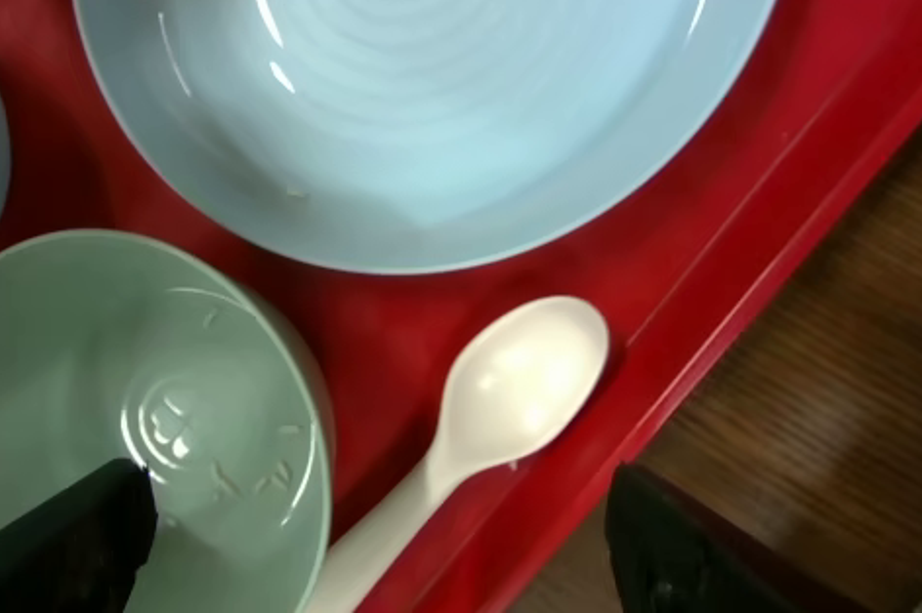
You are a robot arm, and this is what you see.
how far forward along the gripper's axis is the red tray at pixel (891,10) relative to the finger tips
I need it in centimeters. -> Roughly 9.7 cm ahead of the tips.
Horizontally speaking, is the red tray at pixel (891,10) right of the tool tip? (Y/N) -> Y
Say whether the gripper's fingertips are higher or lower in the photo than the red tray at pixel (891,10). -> In the photo, the gripper's fingertips appear lower than the red tray at pixel (891,10).
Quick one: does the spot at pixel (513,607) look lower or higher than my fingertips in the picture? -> In the picture, the spot at pixel (513,607) appears lower than the fingertips.
